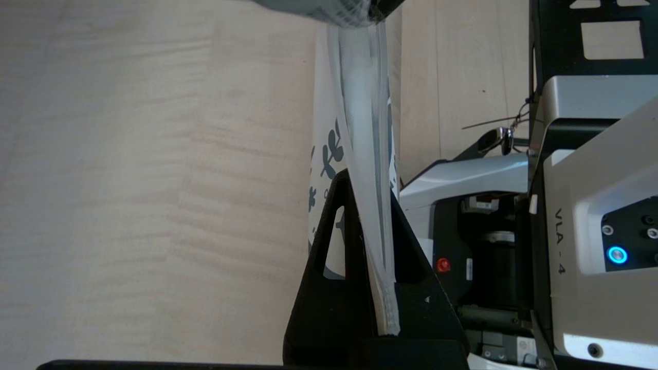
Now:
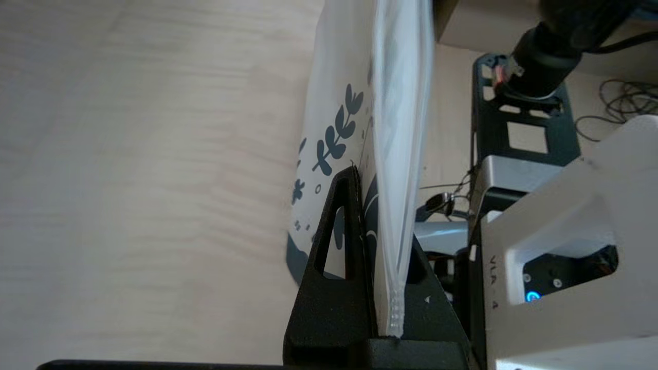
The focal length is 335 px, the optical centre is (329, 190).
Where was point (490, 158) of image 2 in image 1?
[555, 80]
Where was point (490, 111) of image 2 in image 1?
[556, 12]
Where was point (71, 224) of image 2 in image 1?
[46, 255]
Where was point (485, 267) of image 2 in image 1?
[549, 222]
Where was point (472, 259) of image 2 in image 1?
[532, 211]
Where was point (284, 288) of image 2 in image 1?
[266, 307]
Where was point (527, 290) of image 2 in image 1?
[608, 245]
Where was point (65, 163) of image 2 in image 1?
[33, 187]
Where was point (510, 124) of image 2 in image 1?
[585, 26]
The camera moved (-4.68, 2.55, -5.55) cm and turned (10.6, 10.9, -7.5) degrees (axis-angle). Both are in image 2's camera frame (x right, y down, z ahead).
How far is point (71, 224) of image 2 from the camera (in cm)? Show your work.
Same point in image 1: (46, 255)
Lens distortion: small
Corrected for the turn = (46, 255) rotated by (-10.6, -10.9, 7.5) degrees = (-120, 291)
Parallax in x = -120 − 71 = -191 px
Pixels from centre = -120 − 329 = -449 px
Depth = (focal length × move right − pixels from centre × move ahead) ÷ parallax = (335 × (-4.68) − (-449) × (-5.55)) ÷ (-191) = (-1567.8 − 2491.95) ÷ (-191) = -4059.75 ÷ (-191) = 21.3 cm
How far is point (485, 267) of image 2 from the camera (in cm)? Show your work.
Same point in image 1: (549, 222)
Lens distortion: small
Corrected for the turn = (549, 222) rotated by (-10.6, -10.9, 7.5) degrees = (464, 303)
Parallax in y = 303 − 267 = 36 px
Pixels from centre = 303 − 190 = 113 px
Depth = (focal length × move down − pixels from centre × move ahead) ÷ parallax = (335 × 2.55 − 113 × (-5.55)) ÷ 36 = (854.25 − (-627.15)) ÷ 36 = 1481.4 ÷ 36 = 41.2 cm
